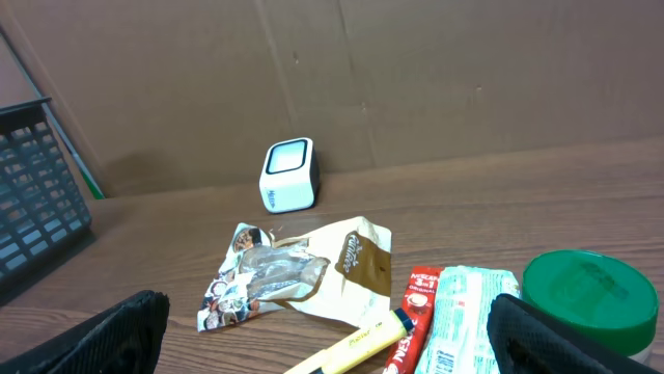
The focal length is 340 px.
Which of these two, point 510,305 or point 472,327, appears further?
point 472,327

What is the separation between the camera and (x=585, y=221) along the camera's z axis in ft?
1.206

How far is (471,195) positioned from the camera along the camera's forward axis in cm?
47.7

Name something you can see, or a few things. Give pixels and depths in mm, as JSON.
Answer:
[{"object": "flat brown cardboard wall", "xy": [468, 72], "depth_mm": 528}]

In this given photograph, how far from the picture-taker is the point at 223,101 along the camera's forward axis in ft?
2.295

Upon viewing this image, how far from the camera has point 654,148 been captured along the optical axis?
46.6 cm

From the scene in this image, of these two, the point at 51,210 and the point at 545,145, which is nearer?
the point at 545,145

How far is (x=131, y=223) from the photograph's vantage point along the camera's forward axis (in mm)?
714

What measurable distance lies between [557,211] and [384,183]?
0.259m

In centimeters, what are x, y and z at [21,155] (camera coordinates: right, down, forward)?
(-51.4, -5.0, 55.6)

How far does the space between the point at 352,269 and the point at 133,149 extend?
76.0 cm

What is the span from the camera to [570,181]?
0.445 metres

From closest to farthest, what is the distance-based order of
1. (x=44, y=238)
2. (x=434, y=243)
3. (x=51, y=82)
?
1. (x=434, y=243)
2. (x=44, y=238)
3. (x=51, y=82)

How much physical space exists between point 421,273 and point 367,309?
0.069 meters

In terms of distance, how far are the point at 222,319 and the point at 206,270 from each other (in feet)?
0.427

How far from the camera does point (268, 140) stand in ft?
2.336

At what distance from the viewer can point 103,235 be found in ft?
2.298

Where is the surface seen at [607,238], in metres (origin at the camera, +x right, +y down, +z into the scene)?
(0.282, 0.054, 0.338)
